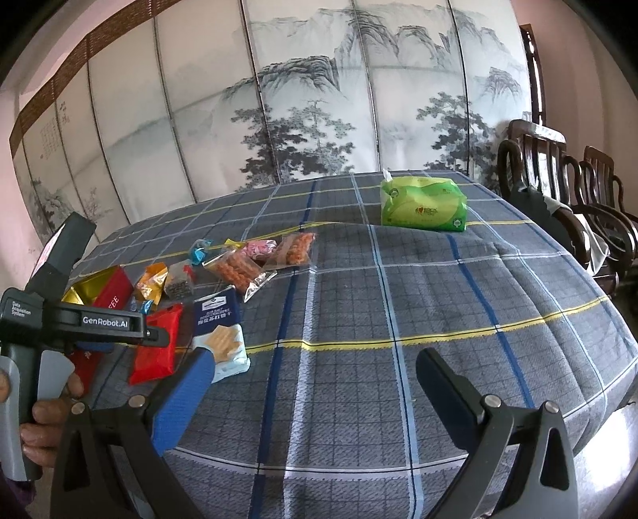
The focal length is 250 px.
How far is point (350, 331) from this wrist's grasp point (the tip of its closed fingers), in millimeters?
96

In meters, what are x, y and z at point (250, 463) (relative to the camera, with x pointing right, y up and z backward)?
(-0.044, -0.131, -0.131)

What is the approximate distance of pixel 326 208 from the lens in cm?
46.2

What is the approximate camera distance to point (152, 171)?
104.4cm

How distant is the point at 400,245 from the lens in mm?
307

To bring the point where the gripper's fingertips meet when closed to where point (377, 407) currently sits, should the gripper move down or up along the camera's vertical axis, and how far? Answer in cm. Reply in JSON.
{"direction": "down", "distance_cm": 5.9}

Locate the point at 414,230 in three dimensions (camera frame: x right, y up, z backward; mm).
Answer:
(140, 63, -317)

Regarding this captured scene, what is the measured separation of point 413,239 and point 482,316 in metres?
0.142

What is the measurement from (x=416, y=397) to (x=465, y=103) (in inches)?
51.97

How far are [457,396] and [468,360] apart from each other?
0.135 m

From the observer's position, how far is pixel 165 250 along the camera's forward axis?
1.484 ft

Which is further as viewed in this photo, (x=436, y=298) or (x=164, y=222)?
(x=164, y=222)

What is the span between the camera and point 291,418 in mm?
158

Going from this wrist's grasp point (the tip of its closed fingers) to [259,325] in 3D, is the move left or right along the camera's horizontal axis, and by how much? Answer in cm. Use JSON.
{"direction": "left", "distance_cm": 5.6}

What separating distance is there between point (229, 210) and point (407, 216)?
0.424 meters

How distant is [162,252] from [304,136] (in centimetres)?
83.9

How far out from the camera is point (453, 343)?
0.607ft

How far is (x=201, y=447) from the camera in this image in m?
0.141

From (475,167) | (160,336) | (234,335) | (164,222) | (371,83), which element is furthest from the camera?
(475,167)

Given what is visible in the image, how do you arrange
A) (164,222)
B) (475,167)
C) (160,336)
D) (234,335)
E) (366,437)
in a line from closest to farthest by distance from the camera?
1. (366,437)
2. (160,336)
3. (234,335)
4. (164,222)
5. (475,167)

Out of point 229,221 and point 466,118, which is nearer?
point 229,221

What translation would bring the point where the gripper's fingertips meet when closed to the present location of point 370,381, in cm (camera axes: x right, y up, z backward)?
(4.2, -4.6, -4.6)

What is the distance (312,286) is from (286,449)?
6.96 inches

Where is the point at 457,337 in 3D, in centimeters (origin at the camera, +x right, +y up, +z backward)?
(12.9, -5.5, -18.9)

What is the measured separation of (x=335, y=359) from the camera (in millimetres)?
197

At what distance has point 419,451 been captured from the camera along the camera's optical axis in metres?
0.122

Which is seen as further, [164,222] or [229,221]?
[164,222]
